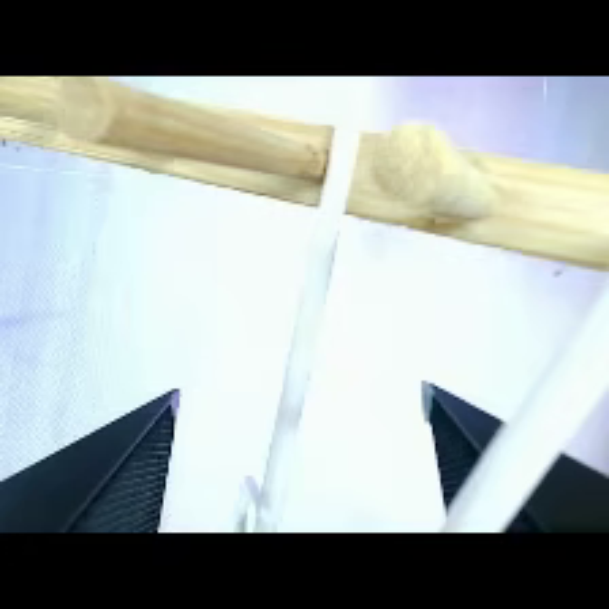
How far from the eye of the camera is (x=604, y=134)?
10.23 inches

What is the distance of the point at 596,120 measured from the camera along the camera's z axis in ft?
0.86
